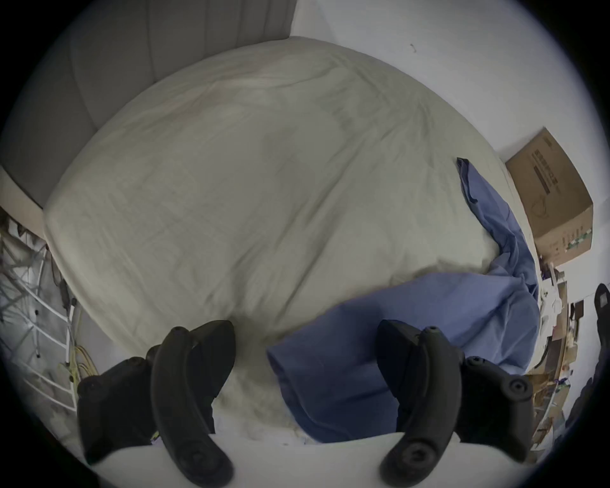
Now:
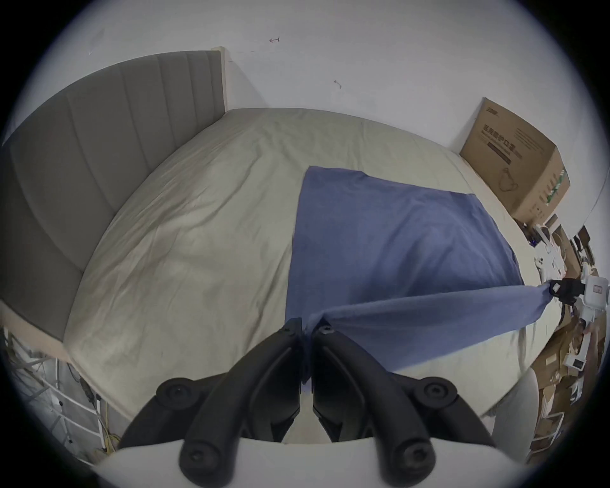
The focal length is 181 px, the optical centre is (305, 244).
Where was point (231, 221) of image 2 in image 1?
[308, 94]
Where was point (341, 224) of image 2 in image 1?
[418, 142]
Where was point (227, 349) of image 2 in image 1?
[285, 202]
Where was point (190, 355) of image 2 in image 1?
[219, 202]
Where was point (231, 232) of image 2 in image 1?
[308, 101]
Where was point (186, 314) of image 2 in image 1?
[231, 152]
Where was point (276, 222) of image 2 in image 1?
[358, 111]
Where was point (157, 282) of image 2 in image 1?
[198, 121]
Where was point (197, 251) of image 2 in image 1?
[263, 103]
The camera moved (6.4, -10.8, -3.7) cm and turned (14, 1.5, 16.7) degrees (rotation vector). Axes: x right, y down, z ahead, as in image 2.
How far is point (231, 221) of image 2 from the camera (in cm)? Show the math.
In image 1: (308, 94)
Lens distortion: too large to triangulate
Depth by eye ≈ 27.2 cm
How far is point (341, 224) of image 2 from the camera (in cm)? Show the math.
In image 1: (418, 142)
Lens distortion: too large to triangulate
Depth by eye ≈ 29.0 cm
